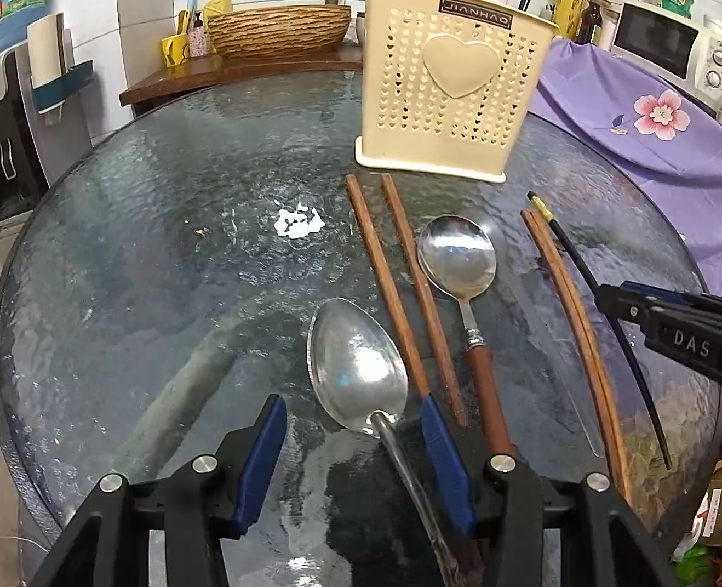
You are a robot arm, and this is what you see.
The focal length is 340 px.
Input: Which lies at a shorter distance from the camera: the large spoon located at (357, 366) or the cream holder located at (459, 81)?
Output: large spoon
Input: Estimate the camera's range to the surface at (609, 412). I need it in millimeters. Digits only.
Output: 130
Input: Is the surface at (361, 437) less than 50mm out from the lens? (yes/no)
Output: no
